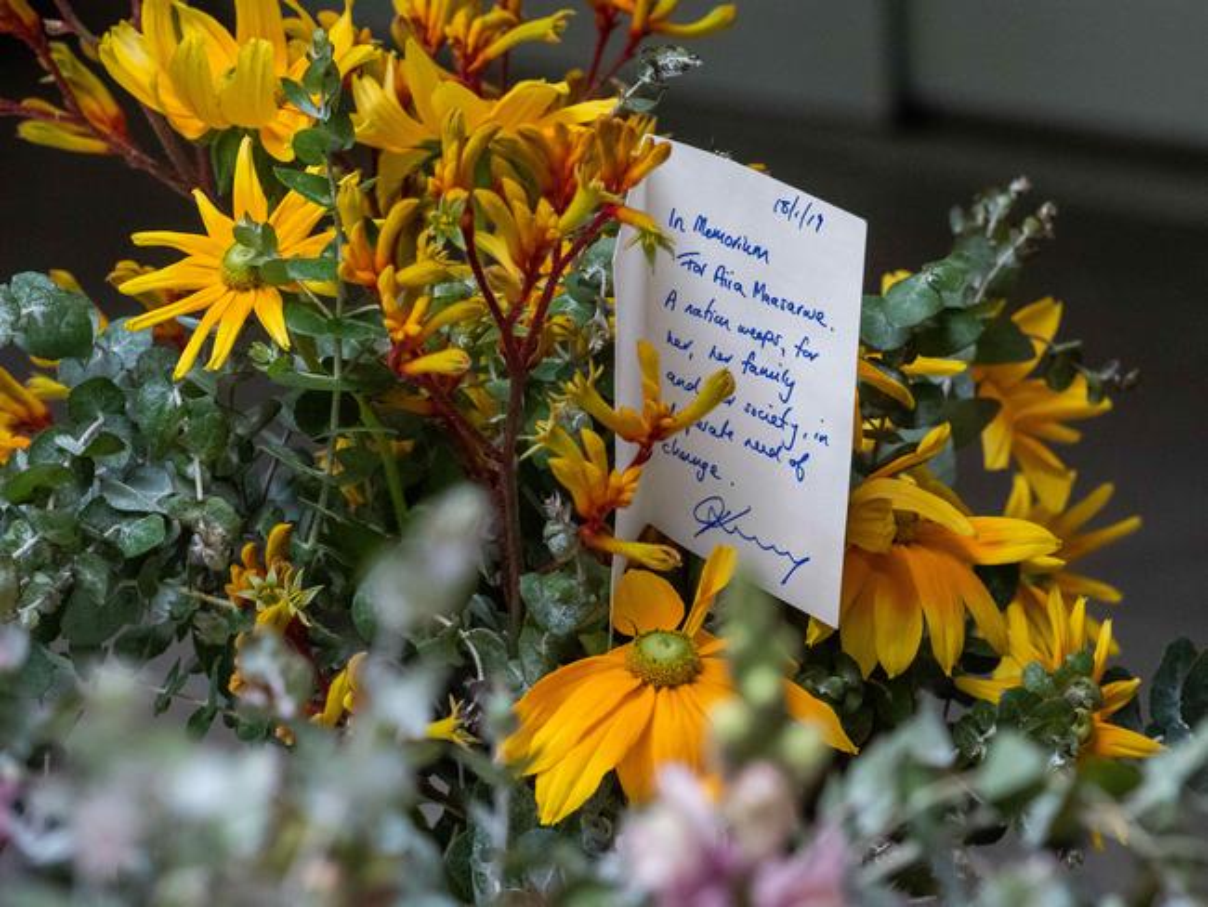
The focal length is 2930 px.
**Depth to the handwritten note card near 775,355, please. (in mm)**
958

**What's the depth of the sunflower-like bloom near 640,699 in this frame in mm?**
895

**what is distance of the brown stem near 513,506 to the camera
(in mm)**
923

**What's the camera's distance to the flower stem near 333,376 in mm?**
937

**What distance is there between the signature in blue ink near 733,526 and the flower stem near 333,376 in mm?**
145

